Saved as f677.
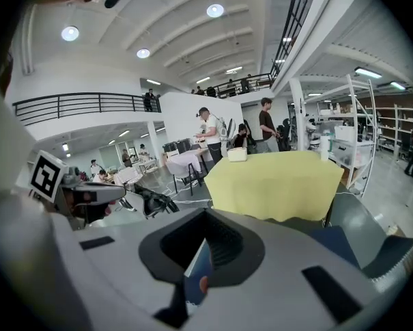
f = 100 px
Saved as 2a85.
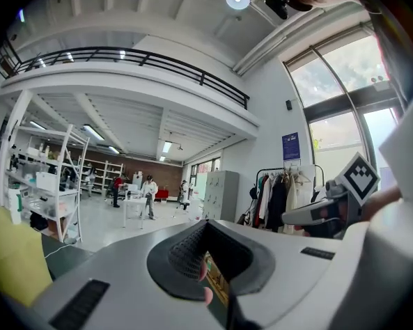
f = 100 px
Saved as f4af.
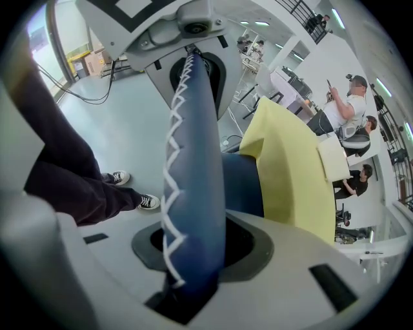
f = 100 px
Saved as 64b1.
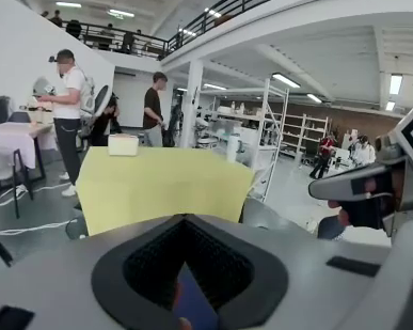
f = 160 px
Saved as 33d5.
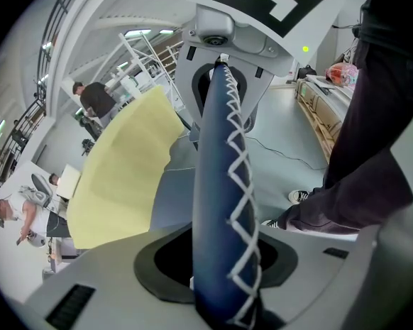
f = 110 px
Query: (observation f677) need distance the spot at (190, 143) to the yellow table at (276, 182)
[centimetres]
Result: About 450cm apart.
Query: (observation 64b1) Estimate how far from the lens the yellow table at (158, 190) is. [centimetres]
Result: Approximately 82cm.
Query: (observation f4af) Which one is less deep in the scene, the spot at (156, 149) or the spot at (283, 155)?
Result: I'd say the spot at (283, 155).
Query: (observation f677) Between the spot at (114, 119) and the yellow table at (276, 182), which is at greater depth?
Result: The spot at (114, 119) lies farther out.
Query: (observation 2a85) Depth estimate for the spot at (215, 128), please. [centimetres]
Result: 265cm or so.
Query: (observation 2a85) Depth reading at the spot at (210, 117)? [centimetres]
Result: Maybe 184cm.
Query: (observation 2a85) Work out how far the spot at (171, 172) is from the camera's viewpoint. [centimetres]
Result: Close to 575cm.
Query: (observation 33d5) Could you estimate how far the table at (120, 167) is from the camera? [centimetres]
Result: Close to 47cm.
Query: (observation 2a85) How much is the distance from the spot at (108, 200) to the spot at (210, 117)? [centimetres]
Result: Looks like 585cm.
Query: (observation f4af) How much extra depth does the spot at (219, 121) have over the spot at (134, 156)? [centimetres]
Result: 44cm behind.
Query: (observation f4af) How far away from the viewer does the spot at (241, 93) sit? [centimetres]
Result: I'd estimate 177cm.
